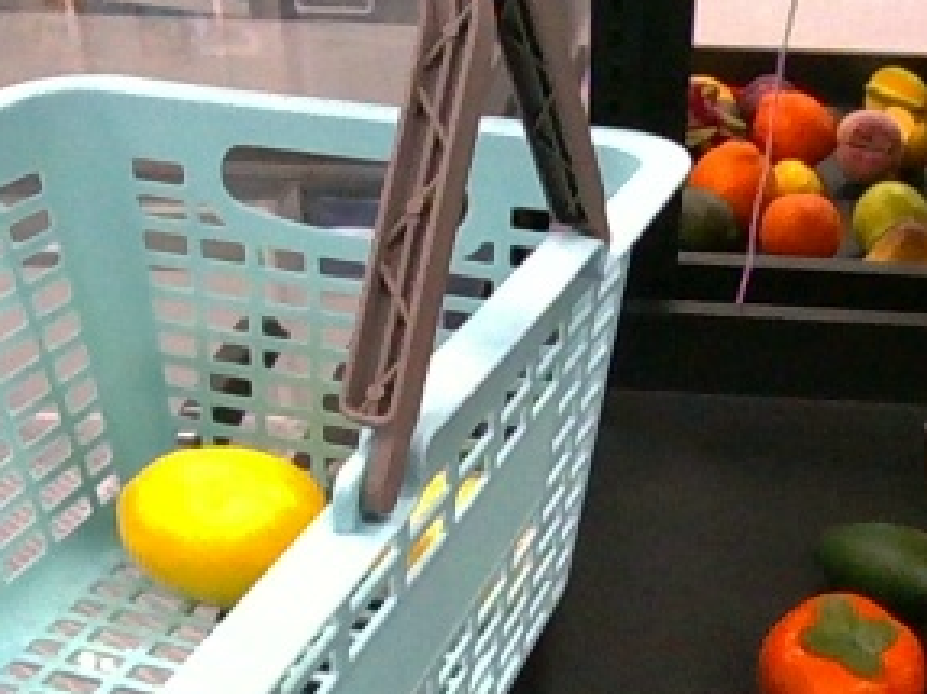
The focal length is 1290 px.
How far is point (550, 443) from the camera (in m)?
0.43
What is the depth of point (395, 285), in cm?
24.8
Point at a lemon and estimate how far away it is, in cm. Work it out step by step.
Position in the image: (221, 518)
Opposite edges: (150, 574), (271, 453)
Size in pixels = sqrt((271 - 150)**2 + (574 - 453)**2) = 171 px
Actual size ~ 6.5 cm
Depth = focal length * actual size / size in pixels = 1290 * 6.5 / 171 = 49.0 cm
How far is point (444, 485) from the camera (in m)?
0.33
